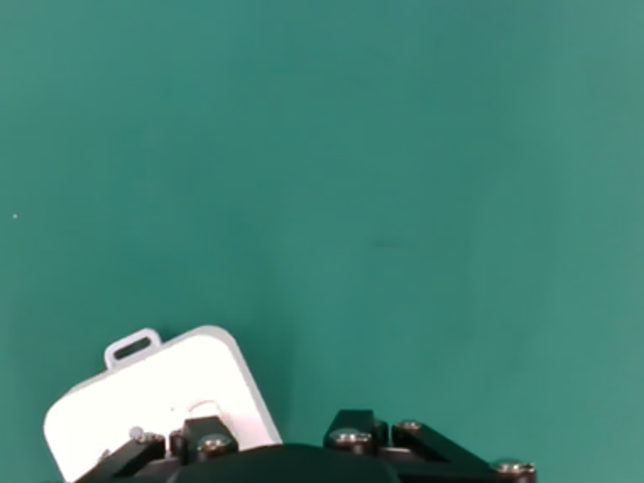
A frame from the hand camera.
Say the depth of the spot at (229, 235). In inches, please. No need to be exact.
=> 12 inches.
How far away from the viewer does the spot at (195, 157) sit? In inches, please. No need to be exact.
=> 12 inches.
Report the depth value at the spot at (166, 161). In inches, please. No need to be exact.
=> 12 inches.
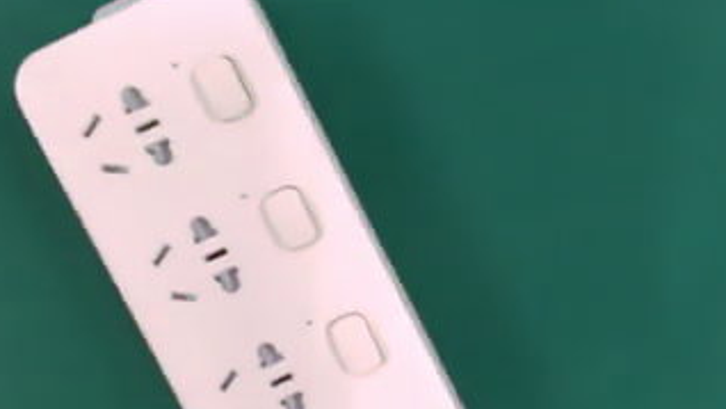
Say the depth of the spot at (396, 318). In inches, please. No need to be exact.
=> 12 inches.
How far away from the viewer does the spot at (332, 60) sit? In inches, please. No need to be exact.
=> 13 inches.
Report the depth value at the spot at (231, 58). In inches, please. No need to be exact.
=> 12 inches.
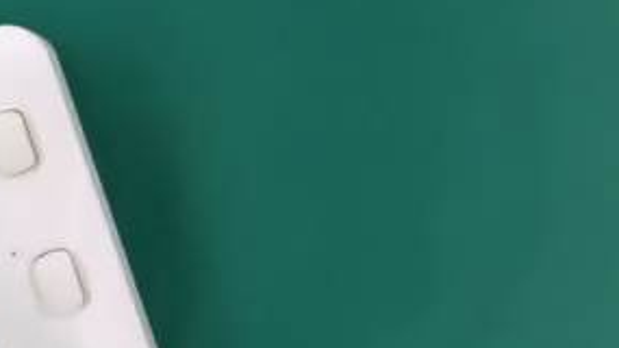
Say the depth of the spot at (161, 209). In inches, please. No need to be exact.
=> 12 inches.
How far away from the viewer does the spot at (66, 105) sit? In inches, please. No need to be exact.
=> 11 inches.
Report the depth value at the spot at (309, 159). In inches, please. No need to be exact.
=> 12 inches.
